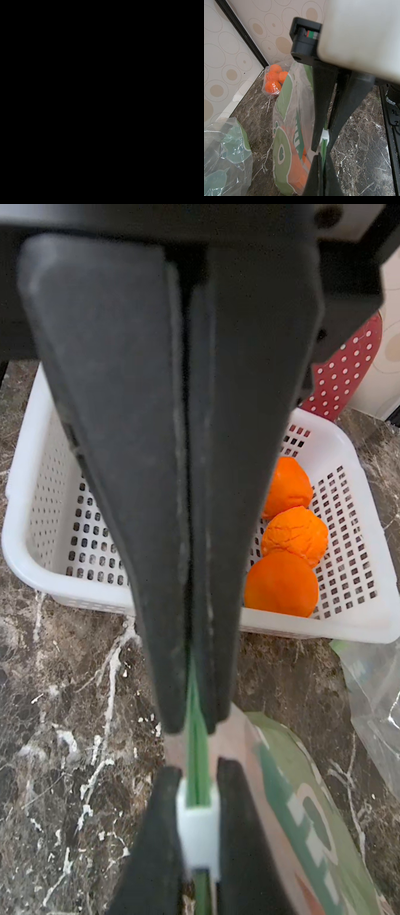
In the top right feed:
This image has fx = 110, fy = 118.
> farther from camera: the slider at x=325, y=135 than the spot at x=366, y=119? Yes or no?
no
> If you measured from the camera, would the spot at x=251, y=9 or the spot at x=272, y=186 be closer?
For the spot at x=251, y=9 versus the spot at x=272, y=186, closer to the camera is the spot at x=272, y=186.
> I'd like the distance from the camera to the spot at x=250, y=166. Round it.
Seen from the camera, the spot at x=250, y=166 lies at a depth of 16 inches.
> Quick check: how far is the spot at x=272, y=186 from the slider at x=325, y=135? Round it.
The distance separating the spot at x=272, y=186 and the slider at x=325, y=135 is roughly 14 inches.
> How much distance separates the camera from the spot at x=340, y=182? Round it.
From where the picture was taken, the spot at x=340, y=182 is about 11 inches away.
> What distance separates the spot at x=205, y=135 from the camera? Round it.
The spot at x=205, y=135 is at a depth of 15 inches.
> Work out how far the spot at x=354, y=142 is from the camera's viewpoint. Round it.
The depth of the spot at x=354, y=142 is 13 inches.
